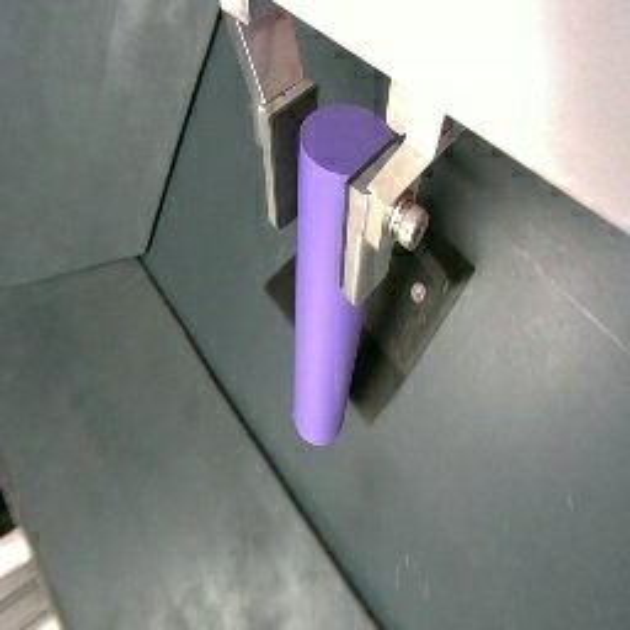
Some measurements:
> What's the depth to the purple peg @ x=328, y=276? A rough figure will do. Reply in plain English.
Roughly 15 centimetres from the viewpoint.
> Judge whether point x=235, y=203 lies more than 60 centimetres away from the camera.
no
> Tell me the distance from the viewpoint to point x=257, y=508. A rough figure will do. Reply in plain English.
Point x=257, y=508 sits about 36 centimetres away.
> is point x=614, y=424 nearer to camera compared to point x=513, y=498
yes
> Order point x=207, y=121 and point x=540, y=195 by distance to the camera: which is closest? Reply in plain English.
point x=540, y=195
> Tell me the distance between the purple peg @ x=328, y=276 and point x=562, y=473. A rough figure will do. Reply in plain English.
About 21 centimetres apart.
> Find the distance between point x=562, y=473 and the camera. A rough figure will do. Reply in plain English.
Roughly 25 centimetres from the viewpoint.
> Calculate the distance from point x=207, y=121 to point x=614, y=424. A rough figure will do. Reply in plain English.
Somewhere around 38 centimetres.
